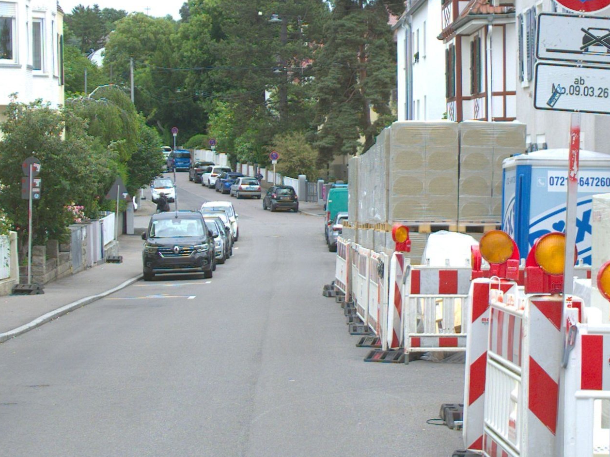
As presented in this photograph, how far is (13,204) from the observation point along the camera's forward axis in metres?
39.0

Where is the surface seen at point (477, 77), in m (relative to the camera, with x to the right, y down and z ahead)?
(5.27, -4.58, 50.83)

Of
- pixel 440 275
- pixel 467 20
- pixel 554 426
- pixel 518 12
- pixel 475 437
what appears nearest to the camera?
pixel 554 426

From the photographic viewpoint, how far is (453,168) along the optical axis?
20.4 meters

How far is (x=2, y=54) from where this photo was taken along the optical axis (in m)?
43.5

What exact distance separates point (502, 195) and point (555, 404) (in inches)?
502

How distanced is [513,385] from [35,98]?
36990 millimetres

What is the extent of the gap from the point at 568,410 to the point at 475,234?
12.7m

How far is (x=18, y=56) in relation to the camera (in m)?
44.9

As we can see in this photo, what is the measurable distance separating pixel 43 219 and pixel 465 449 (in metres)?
24.8

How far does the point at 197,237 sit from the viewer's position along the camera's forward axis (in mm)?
42854

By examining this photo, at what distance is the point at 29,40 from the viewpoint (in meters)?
45.0

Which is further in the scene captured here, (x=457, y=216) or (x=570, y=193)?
(x=457, y=216)

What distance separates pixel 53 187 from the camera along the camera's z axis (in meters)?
35.2

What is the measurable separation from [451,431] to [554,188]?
641 cm

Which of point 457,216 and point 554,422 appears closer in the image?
point 554,422

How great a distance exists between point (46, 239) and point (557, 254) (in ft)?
62.2

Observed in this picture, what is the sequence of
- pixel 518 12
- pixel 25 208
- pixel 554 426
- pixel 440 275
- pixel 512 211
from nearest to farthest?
pixel 554 426, pixel 440 275, pixel 512 211, pixel 25 208, pixel 518 12

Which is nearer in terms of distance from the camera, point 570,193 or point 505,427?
point 505,427

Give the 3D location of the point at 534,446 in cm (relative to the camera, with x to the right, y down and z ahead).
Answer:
(118, 111, 853)

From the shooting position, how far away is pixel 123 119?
222 feet

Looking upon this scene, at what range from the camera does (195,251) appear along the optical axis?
141 ft

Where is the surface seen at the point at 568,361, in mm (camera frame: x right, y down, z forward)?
(1229, 618, 7770)
